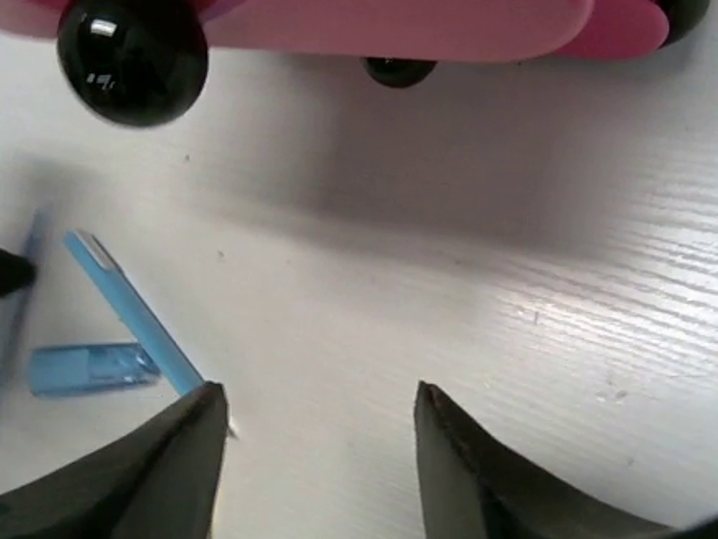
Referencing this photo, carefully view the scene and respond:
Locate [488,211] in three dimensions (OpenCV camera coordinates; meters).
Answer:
(0.051, -0.022, 0.256)

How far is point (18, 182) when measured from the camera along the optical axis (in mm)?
382

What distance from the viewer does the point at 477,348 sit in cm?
24.9

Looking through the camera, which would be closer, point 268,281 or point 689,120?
point 689,120

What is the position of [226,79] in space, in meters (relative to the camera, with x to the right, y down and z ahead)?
(-0.066, -0.094, 0.324)

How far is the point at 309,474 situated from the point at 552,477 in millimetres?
196

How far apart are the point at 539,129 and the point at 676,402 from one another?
0.369 feet

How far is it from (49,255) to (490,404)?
26.2 cm

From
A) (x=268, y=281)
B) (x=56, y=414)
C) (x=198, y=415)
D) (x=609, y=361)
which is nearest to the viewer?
(x=198, y=415)

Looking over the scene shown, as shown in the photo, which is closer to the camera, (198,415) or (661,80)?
(198,415)

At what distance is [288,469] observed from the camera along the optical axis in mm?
275

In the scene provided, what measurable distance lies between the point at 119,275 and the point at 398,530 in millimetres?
193

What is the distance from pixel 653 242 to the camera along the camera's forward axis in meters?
0.228

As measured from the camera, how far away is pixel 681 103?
0.762 ft

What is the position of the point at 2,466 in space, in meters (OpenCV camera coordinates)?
(-0.206, 0.113, 0.353)

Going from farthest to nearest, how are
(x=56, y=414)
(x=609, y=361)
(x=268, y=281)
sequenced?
1. (x=56, y=414)
2. (x=268, y=281)
3. (x=609, y=361)

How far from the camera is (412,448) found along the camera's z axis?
0.831 ft

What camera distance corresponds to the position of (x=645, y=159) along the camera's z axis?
23.4 centimetres

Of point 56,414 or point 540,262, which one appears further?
point 56,414

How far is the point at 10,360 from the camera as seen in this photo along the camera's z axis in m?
0.363

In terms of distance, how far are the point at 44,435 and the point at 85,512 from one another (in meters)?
0.312

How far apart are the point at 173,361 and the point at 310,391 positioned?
7.1 centimetres

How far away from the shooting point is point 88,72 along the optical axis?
0.131 m
